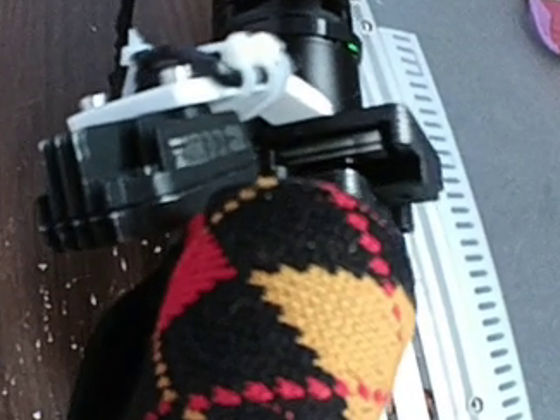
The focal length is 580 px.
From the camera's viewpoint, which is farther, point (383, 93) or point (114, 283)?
point (383, 93)

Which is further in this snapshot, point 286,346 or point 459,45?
point 459,45

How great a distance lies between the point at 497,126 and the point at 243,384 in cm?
43.1

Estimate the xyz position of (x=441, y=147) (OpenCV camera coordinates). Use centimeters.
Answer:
(11.6, -4.5, 40.4)

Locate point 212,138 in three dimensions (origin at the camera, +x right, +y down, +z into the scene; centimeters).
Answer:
(-1.5, -1.6, 12.5)

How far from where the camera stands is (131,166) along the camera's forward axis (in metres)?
0.111

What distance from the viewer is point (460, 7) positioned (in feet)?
1.631

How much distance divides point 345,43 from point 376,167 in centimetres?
5.5

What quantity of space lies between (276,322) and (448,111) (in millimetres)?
389

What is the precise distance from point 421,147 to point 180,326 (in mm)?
119

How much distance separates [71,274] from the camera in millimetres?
259

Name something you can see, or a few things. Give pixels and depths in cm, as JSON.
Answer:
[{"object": "sock", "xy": [271, 384], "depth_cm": 6.5}]

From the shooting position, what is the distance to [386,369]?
0.072 m

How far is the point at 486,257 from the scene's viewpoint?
38.1 centimetres

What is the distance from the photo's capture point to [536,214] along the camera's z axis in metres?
0.426

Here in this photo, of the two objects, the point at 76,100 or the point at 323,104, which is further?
the point at 76,100

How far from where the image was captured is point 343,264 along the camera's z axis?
7.1cm

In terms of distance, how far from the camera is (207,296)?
0.071m
